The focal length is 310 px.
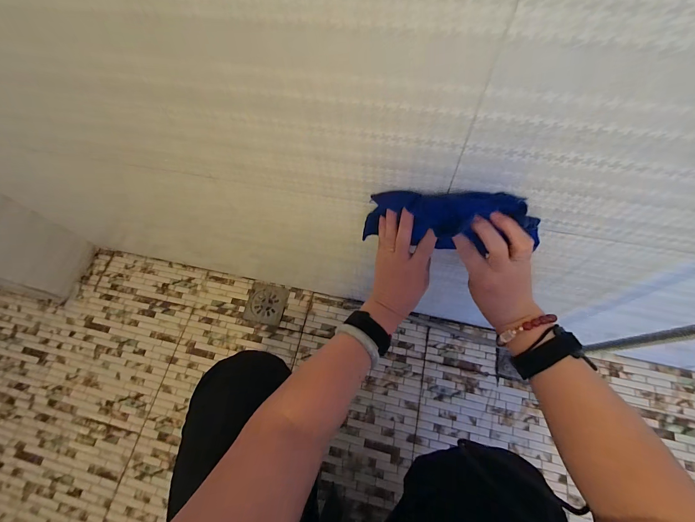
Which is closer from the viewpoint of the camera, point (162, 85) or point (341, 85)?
point (341, 85)

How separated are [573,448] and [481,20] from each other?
364 millimetres

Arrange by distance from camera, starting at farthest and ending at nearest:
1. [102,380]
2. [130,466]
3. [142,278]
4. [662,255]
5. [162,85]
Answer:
[142,278]
[102,380]
[130,466]
[662,255]
[162,85]

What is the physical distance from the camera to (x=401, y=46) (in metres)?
0.21

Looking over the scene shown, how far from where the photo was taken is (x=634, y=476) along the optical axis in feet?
0.84

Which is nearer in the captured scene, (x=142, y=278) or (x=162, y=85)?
(x=162, y=85)

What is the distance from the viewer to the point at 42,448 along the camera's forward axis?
67.2cm

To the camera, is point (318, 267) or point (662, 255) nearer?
point (662, 255)

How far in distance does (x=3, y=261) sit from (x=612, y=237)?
1.21 metres

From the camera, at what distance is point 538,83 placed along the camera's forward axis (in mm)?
211

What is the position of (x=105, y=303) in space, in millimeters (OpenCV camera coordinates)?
(-647, 114, 842)

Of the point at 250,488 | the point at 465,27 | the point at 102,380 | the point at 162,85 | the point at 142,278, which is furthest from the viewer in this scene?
the point at 142,278

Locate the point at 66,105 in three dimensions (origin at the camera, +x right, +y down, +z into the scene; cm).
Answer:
(-73.7, -40.8, 82.6)

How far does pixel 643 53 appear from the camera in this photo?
18.2 centimetres

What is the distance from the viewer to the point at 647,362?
0.66 meters

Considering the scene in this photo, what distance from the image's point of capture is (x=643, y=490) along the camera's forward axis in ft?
0.81

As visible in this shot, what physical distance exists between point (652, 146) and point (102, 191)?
1.28m

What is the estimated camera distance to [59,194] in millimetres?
880

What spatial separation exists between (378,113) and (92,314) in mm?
934

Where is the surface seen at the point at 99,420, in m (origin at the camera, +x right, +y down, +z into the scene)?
(-0.556, 0.357, 0.706)

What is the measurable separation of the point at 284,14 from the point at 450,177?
0.640ft

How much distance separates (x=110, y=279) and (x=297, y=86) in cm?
90.0

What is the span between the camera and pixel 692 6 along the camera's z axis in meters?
0.16
